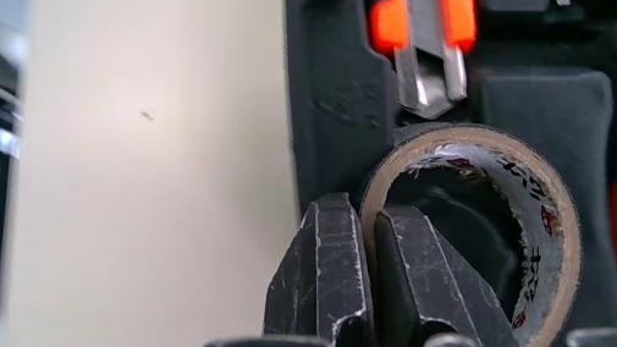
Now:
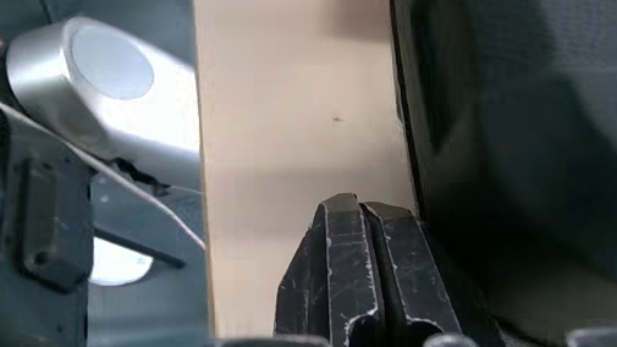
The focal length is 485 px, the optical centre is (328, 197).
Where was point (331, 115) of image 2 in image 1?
[143, 110]
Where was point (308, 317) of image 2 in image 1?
on the gripper
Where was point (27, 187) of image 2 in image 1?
out of view
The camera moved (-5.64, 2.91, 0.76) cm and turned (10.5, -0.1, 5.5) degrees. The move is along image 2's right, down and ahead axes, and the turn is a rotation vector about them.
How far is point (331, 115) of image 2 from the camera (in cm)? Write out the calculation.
Same point in image 1: (143, 110)
Lens distortion: small
With the camera's turn undone = (143, 110) rotated by (-10.5, 0.1, -5.5) degrees = (143, 217)
Shift in x = 143 - 331 = -188 px
Pixels from centre = 143 - 328 = -185 px
Depth = (focal length * move right - pixels from centre * move ahead) / shift = (485 * (-5.64) - (-185) * 0.76) / (-188) = (-2735.4 - (-140.6)) / (-188) = -2594.8 / (-188) = 13.8 cm
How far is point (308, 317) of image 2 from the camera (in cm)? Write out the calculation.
Same point in image 1: it moves with the camera, so can't triangulate
Depth ≈ 6.2 cm
